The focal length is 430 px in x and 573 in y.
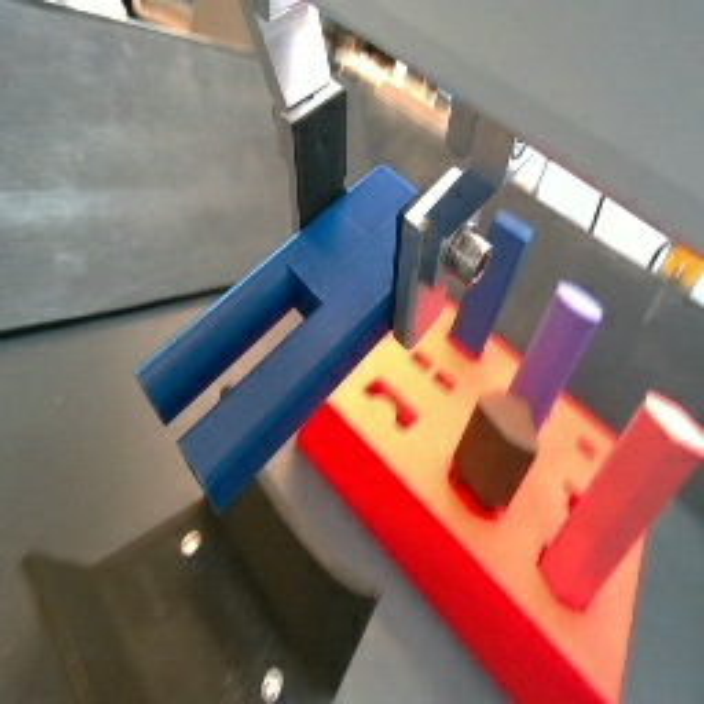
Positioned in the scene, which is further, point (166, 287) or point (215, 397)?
point (166, 287)

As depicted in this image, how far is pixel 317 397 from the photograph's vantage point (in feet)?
0.42

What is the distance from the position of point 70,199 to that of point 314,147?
0.994ft

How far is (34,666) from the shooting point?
7.81 inches

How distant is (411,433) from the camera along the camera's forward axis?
312 millimetres

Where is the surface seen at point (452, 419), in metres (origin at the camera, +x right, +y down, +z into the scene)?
(0.086, 0.040, 0.339)

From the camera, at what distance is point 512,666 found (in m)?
0.25

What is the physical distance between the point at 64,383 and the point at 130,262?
106mm

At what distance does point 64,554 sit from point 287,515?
126 mm

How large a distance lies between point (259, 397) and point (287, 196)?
0.43 metres

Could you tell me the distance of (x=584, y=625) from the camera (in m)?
0.25

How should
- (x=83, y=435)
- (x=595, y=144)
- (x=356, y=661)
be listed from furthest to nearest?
(x=83, y=435)
(x=356, y=661)
(x=595, y=144)

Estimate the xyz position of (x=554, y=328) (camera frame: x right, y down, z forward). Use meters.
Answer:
(0.146, -0.012, 0.296)

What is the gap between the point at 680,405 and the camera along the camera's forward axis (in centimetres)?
46.0

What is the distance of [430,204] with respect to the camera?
115 millimetres

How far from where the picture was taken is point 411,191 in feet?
0.52

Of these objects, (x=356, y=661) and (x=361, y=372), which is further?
(x=361, y=372)

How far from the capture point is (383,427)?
30.6cm

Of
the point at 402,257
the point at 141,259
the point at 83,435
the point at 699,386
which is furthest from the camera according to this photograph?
the point at 699,386

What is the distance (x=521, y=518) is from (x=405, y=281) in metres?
0.22

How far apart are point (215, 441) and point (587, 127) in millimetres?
97

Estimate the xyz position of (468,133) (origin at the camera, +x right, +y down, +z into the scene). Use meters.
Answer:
(0.035, -0.046, 0.119)

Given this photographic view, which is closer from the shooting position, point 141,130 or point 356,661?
point 356,661
